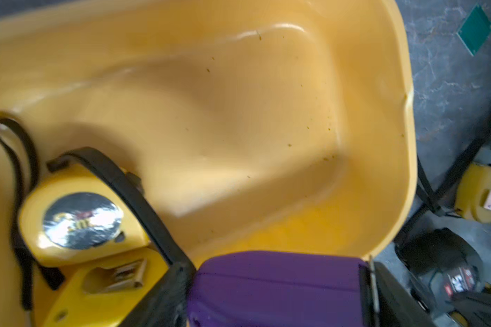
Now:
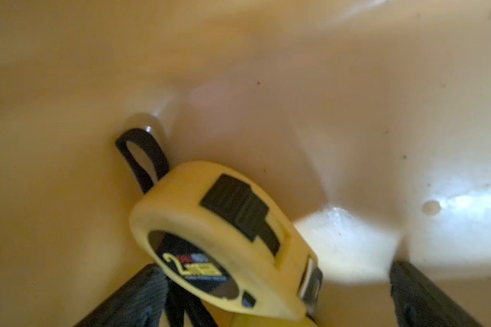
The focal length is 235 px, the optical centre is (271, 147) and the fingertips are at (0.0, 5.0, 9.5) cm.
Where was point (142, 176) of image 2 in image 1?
[8, 151]
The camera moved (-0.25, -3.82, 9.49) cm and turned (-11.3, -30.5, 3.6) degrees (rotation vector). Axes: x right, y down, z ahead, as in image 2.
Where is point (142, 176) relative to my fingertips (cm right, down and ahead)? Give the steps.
Same point in image 1: (8, 151)
Lens distortion: small
Corrected for the turn = (8, 151) rotated by (11.3, 30.5, -3.6) degrees = (194, 118)
Disparity in y = 118 − 176 = -58 px
Pixels from centre = 118 − 147 = -29 px
Depth = (focal length × move down − pixels from centre × move ahead) / disparity = (235 × (-3.82) − (-29) × 9.49) / (-58) = (-897.7 − (-275.21)) / (-58) = -622.49 / (-58) = 10.7 cm
Right of the camera = (x − centre x) × depth / focal length = (142 − 271) × 10.7 / 235 = -5.9 cm
Down from the camera = (y − centre y) × depth / focal length = (176 − 147) × 10.7 / 235 = 1.3 cm
Offset = (right, down, depth) − fingertips = (-5.9, 1.3, 10.7) − (0.0, 5.0, 9.5) = (-5.9, -3.7, 1.2) cm
Would the fingertips close on that exact spot? no
